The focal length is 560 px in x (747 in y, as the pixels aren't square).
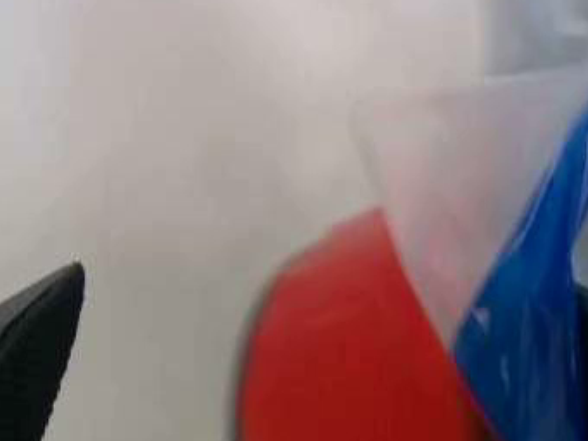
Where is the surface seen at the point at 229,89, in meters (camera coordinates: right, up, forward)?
(-0.051, 0.076, 0.442)

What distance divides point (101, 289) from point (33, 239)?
6.0 cm

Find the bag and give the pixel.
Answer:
(559, 332)

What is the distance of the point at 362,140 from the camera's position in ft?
1.84

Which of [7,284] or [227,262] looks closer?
[7,284]

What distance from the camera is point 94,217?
390 mm

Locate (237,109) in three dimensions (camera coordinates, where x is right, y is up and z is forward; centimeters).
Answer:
(-4.5, 6.5, 45.2)

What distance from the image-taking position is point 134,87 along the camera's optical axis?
389 millimetres

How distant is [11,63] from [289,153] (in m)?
0.24

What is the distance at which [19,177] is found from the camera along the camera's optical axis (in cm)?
35.1

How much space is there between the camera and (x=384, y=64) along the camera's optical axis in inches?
21.87

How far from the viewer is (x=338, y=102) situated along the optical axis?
20.65 inches

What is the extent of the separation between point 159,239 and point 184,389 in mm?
114

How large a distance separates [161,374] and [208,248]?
0.09 meters

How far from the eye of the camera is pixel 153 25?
388 mm

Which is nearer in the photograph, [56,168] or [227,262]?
[56,168]

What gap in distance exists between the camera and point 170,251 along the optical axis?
0.44 m
